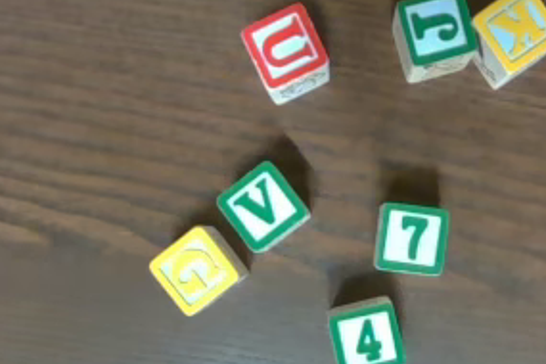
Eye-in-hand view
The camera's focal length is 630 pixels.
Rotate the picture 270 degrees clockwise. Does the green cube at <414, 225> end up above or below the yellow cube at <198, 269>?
above
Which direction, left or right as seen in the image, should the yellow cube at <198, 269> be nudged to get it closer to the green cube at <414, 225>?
right
